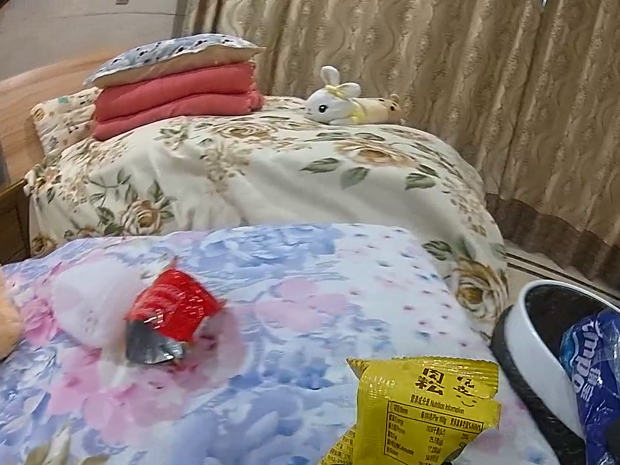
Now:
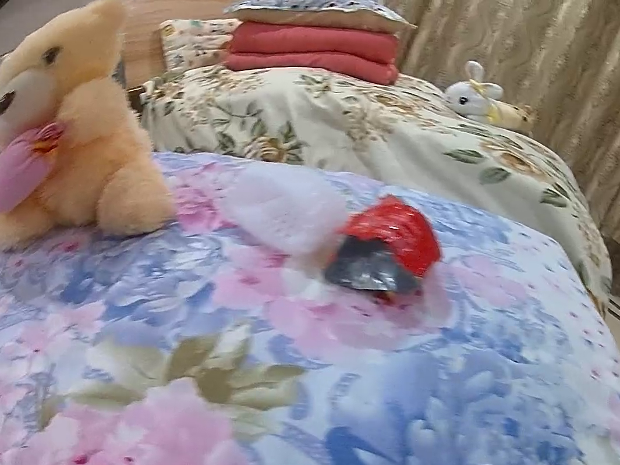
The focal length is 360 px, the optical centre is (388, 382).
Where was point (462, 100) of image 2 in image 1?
[321, 108]
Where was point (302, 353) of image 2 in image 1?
[106, 442]
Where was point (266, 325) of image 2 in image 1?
[81, 423]
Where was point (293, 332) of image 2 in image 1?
[101, 424]
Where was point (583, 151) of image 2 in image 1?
[465, 123]
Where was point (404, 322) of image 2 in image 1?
[193, 384]
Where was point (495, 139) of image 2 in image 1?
[353, 139]
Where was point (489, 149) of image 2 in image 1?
[346, 151]
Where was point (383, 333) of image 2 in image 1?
[173, 402]
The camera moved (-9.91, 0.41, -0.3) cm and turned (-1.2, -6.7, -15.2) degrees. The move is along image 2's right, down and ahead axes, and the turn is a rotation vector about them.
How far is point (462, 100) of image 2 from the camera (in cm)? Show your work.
In image 1: (321, 108)
Lens distortion: too large to triangulate
Depth by eye ≈ 79.4 cm
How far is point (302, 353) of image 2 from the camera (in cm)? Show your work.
In image 1: (106, 442)
Lens distortion: too large to triangulate
Depth by eye ≈ 17.3 cm
